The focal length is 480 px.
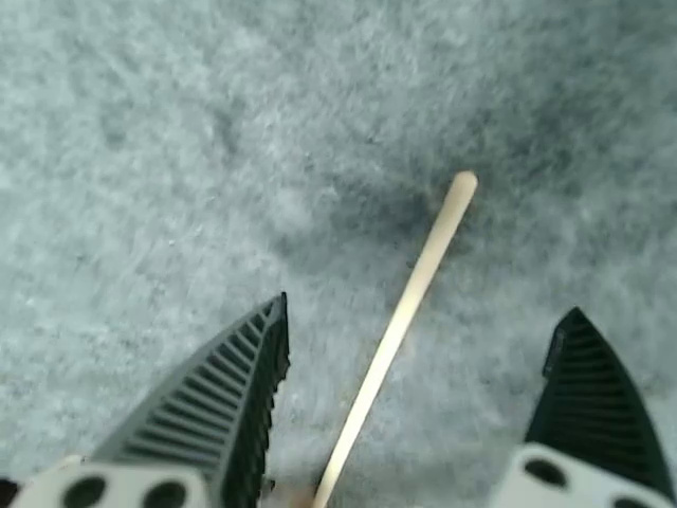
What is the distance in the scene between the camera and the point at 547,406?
3.20 inches

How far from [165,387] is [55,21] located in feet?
0.341

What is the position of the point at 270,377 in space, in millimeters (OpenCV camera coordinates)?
(-14, 29, 111)

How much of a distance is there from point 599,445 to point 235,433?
0.190 feet

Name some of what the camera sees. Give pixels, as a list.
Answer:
- chopstick [423, 269]

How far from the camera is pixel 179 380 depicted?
0.310 ft

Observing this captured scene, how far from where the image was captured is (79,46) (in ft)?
0.435

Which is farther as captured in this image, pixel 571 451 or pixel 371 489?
pixel 371 489

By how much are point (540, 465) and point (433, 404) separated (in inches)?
4.97

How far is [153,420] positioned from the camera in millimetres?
87

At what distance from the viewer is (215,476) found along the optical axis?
7.7 cm

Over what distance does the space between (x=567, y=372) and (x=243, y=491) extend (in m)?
0.062

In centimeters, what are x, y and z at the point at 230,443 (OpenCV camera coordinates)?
(-1.7, 3.3, 8.3)

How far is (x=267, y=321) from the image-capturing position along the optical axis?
0.116 meters

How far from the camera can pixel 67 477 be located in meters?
0.071

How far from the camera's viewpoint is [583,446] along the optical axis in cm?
7.1
